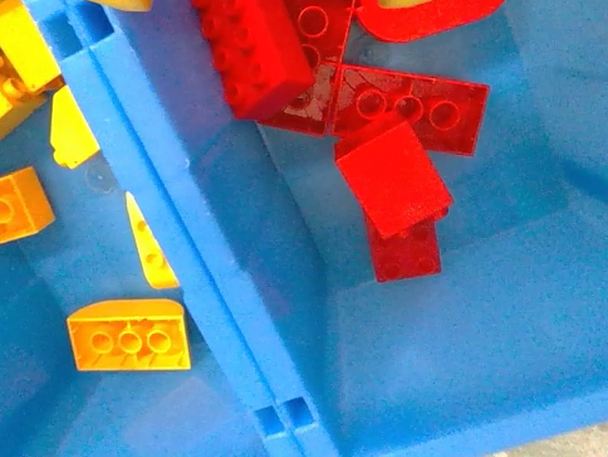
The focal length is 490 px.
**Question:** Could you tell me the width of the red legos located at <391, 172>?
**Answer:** 3.2 cm.

